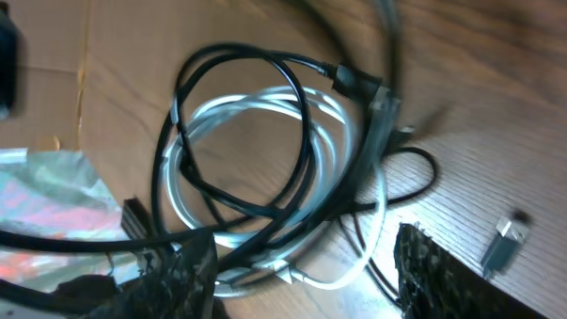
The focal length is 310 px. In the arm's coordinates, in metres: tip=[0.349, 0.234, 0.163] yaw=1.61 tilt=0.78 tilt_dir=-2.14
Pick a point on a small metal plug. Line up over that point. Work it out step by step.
Small metal plug: at (502, 244)
Where the gripper would land: (442, 192)
Gap right in the picture ≈ 0.039 m
Gap up in the picture ≈ -0.032 m
Picture right, in the arm's axes = (cos(yaw), sin(yaw)) = (cos(1.61), sin(1.61)) = (-0.039, 0.999)
Picture up, in the arm's axes = (-sin(yaw), cos(yaw)) = (-0.999, -0.039)
Move = gap right · picture right + gap up · picture up = 0.039 · (-0.039, 0.999) + (-0.032) · (-0.999, -0.039) = (0.030, 0.040) m
New position = tip + move = (0.349, 0.234) + (0.030, 0.040) = (0.379, 0.274) m
Distance to move = √(0.030² + 0.040²) = 0.050 m
Lined up already (within 0.02 m)? 0.050 ≥ 0.02, so no
